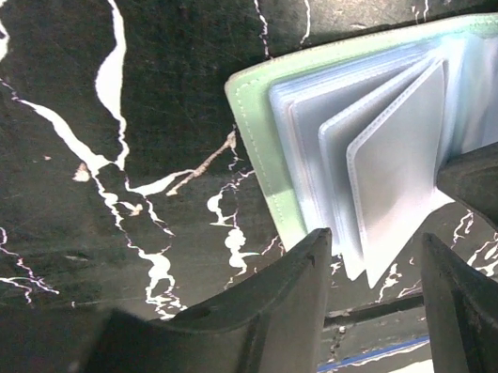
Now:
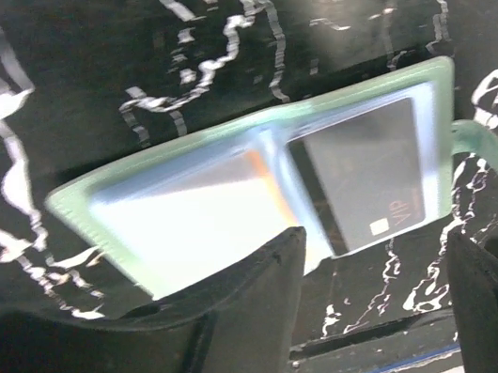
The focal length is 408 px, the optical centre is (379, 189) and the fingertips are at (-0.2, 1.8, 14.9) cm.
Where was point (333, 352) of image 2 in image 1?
[379, 319]
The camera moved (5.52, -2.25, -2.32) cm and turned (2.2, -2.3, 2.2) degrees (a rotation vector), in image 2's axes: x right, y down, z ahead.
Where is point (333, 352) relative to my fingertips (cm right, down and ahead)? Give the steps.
In image 1: (379, 319)
Lens distortion: small
Corrected for the turn = (379, 319) rotated by (-2.2, 2.3, -2.2) degrees = (401, 336)
Shift in x = 401 - 333 = 68 px
Pixels from centre = 401 - 379 = 22 px
Depth = (focal length * move right - pixels from centre * move ahead) / shift = (408 * 5.52 - 22 * (-2.32)) / 68 = (2252.16 - (-51.04)) / 68 = 2303.2 / 68 = 33.9 cm
Right of the camera = (x - centre x) * depth / focal length = (333 - 379) * 33.9 / 408 = -3.8 cm
Down from the camera = (y - centre y) * depth / focal length = (352 - 189) * 33.9 / 408 = 13.5 cm
Offset = (right, down, depth) - fingertips = (-3.8, 13.5, 33.9) - (-0.2, 1.8, 14.9) = (-3.6, 11.7, 19.0) cm
Between the fingers? no
